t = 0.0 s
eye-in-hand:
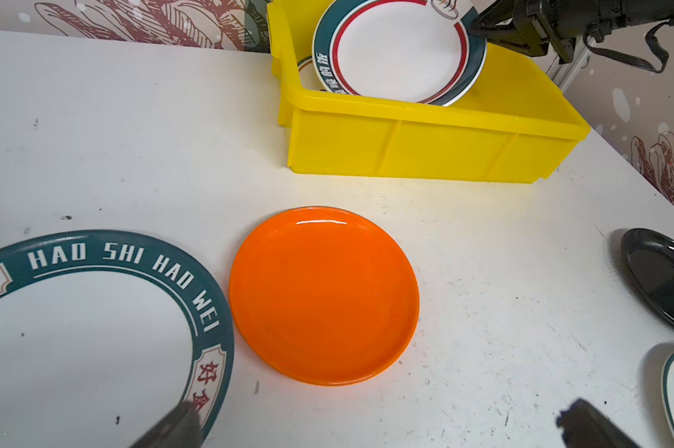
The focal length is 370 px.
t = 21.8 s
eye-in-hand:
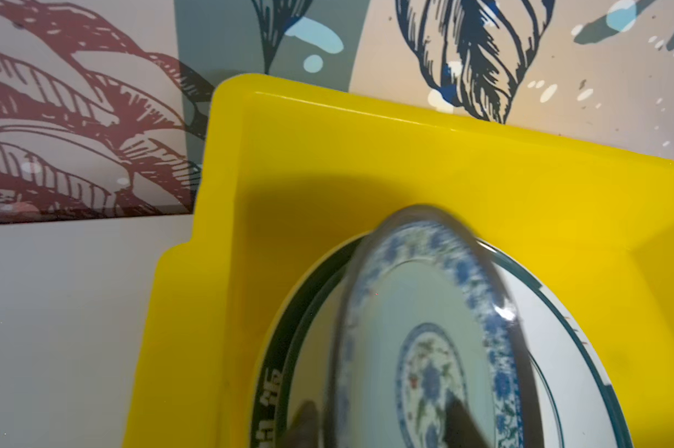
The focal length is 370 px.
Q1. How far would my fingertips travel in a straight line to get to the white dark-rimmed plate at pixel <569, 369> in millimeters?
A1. 165 mm from the fingertips.

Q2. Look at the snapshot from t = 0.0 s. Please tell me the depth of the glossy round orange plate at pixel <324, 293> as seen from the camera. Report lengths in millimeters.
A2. Somewhere near 302 mm.

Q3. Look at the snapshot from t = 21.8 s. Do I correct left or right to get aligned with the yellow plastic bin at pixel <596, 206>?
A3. Easy: right.

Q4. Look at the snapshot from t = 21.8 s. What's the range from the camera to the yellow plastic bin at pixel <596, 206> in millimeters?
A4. Its depth is about 267 mm.

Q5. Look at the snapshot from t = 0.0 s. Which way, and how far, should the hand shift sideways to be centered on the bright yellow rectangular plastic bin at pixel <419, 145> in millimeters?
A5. 43 mm right.

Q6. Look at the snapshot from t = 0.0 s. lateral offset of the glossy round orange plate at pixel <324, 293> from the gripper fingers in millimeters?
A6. Roughly 45 mm left.

